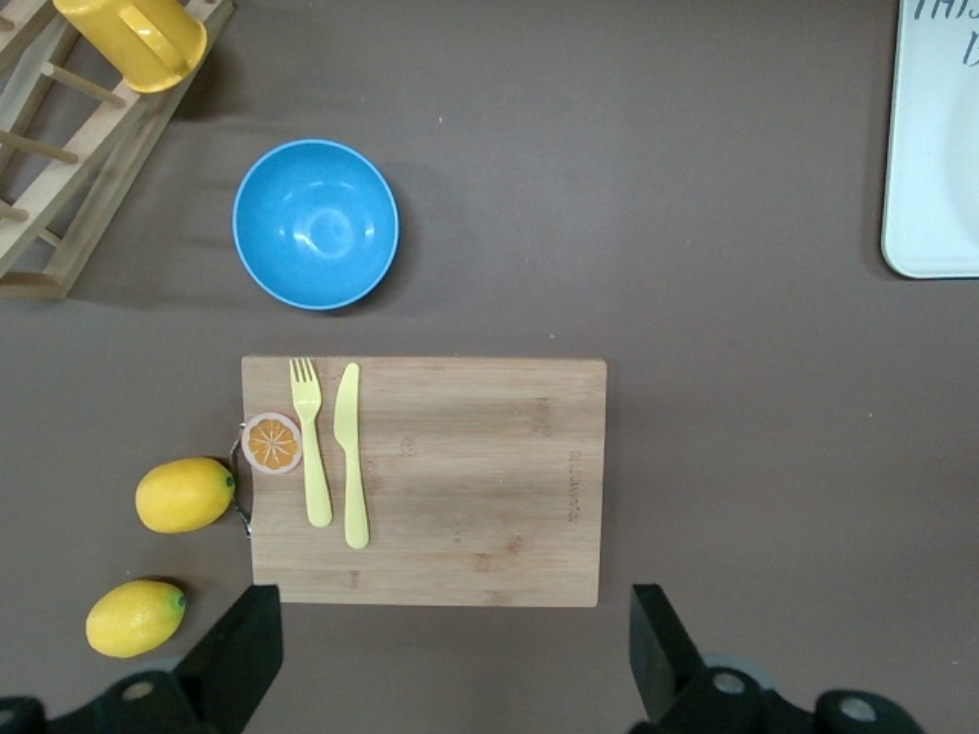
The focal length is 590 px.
### What lateral offset separates the orange at <269, 436> from the gripper's fingertips (cm)?
Left: 19.5 centimetres.

### how much further forward from fingertips to the orange at <269, 436>
In cm, please.
37.3 centimetres.

### The wooden cutting board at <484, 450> is how far from the camera (cm)?
54.4 centimetres.

